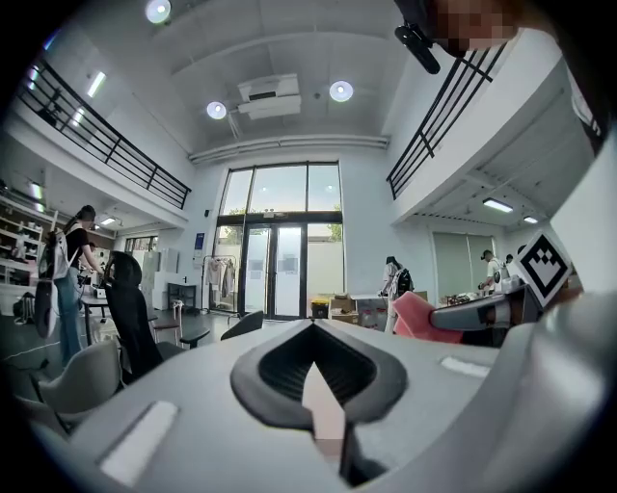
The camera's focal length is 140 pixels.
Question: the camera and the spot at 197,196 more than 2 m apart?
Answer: Yes

